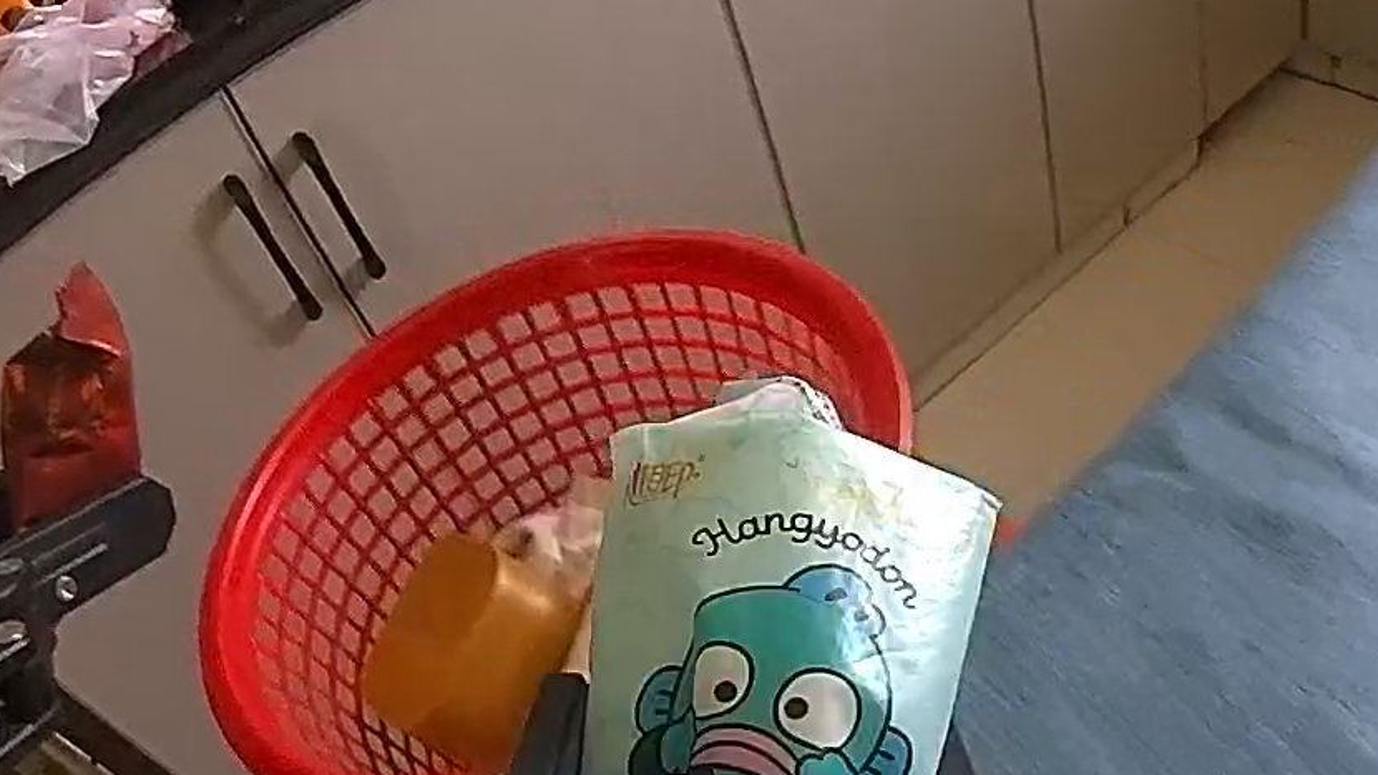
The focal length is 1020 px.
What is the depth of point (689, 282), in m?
0.325
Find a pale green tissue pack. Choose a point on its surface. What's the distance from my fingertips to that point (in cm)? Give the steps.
Where the fingertips would meet: pixel (738, 711), depth: about 12.9 cm
Pale green tissue pack: pixel (791, 578), depth: about 10.3 cm
Forward = object depth - fingertip depth = 10.3 - 12.9 = -2.6 cm
Right of the fingertips: about 0.5 cm
Down from the fingertips: about -2.2 cm
Distance = sqrt(forward^2 + right^2 + down^2) = sqrt((-2.6)^2 + 0.5^2 + (-2.2)^2) = 3.4 cm
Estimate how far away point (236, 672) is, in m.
0.247
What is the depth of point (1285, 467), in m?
0.203
